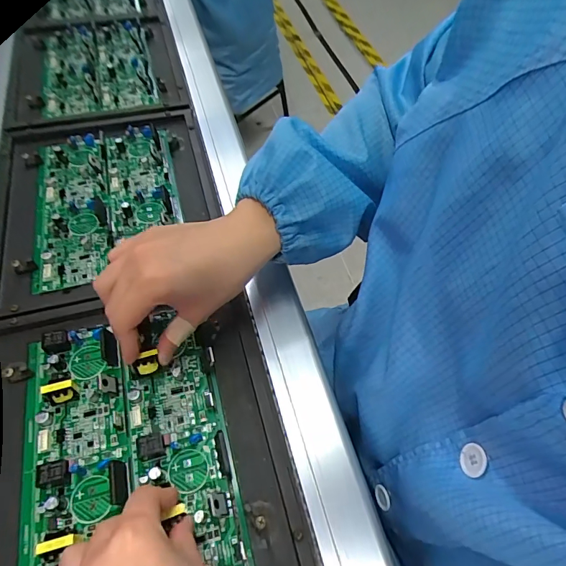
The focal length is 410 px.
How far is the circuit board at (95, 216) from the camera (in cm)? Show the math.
Opposite edges: (89, 133), (89, 284)
True size ~ 17.0 cm
Size in the image = 284 - 133 = 151 px
Depth = focal length * true size / size in the image = 410 * 17.0 / 151 = 46.2 cm
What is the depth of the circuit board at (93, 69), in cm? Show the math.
Opposite edges: (42, 85), (157, 85)
True size ~ 16.6 cm
Size in the image = 157 - 42 = 115 px
Depth = focal length * true size / size in the image = 410 * 16.6 / 115 = 59.2 cm
